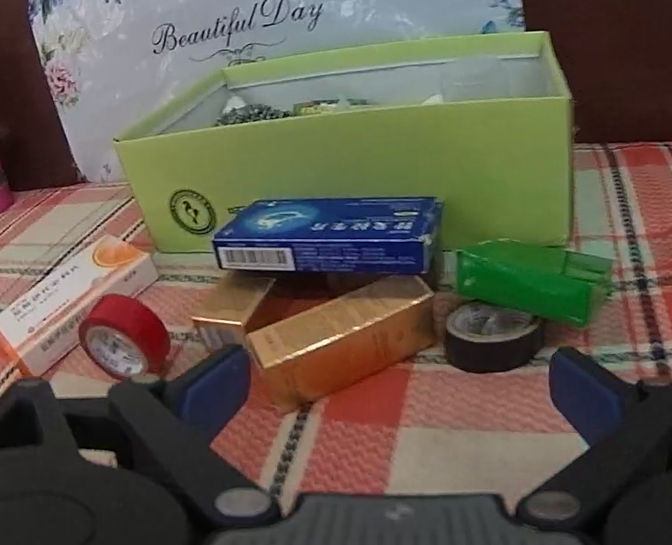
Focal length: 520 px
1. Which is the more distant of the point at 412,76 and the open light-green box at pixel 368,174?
point at 412,76
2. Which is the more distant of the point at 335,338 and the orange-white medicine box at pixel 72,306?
orange-white medicine box at pixel 72,306
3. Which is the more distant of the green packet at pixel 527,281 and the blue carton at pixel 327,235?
blue carton
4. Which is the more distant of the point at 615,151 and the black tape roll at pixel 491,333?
point at 615,151
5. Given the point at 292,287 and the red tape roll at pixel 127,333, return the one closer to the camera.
red tape roll at pixel 127,333
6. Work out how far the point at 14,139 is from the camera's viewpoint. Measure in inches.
22.1
